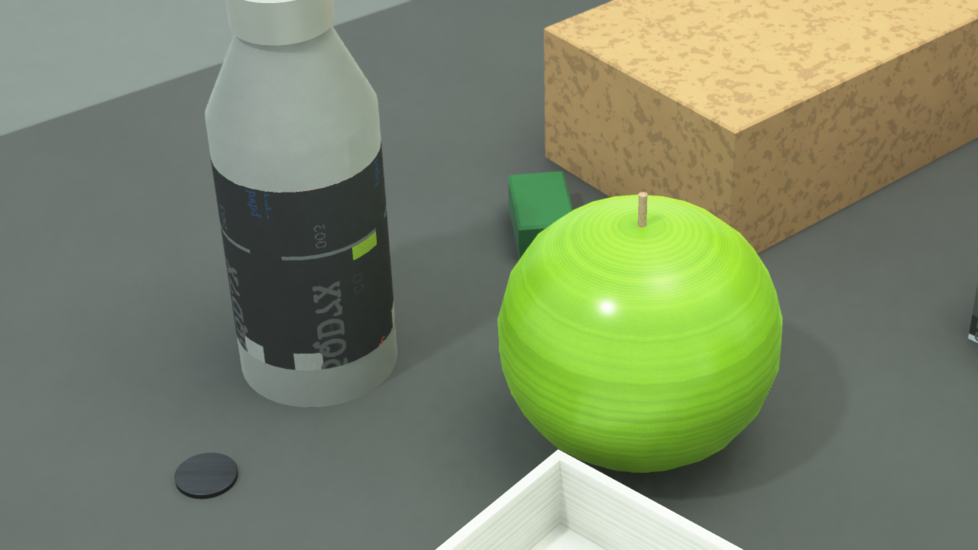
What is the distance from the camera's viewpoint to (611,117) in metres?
0.61

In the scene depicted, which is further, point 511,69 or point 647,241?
point 511,69

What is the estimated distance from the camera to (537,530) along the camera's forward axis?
47.6cm

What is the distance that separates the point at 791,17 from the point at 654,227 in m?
0.18

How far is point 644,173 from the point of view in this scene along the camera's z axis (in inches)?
23.78

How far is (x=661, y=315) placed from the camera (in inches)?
18.08

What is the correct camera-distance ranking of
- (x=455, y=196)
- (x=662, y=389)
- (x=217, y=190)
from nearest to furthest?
(x=662, y=389) → (x=217, y=190) → (x=455, y=196)

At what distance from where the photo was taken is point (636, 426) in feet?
1.53

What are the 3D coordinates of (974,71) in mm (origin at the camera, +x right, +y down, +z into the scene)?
(180, -75, 631)

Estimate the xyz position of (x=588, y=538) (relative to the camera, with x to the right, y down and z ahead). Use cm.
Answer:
(2.8, 7.4, 47.9)

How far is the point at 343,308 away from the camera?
1.695 ft

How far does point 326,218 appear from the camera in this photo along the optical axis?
1.627 feet

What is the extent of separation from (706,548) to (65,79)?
211.7 cm

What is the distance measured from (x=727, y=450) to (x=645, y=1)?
0.644ft

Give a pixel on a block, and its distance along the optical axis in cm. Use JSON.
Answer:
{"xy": [536, 204], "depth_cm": 59.9}

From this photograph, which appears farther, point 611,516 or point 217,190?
point 217,190

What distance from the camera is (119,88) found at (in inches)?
94.47

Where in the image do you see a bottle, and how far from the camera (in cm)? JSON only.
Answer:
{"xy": [302, 206], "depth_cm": 49.2}

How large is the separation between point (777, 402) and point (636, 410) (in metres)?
0.08
